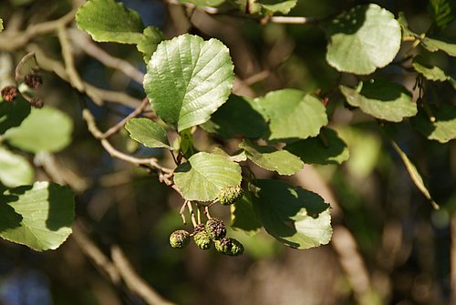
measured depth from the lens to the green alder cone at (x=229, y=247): 65 centimetres
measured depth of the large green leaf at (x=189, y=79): 69 centimetres
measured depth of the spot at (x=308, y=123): 74 centimetres
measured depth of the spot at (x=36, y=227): 70 centimetres
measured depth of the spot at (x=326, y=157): 74 centimetres
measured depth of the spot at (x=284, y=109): 76 centimetres
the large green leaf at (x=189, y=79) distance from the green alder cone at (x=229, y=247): 12 centimetres
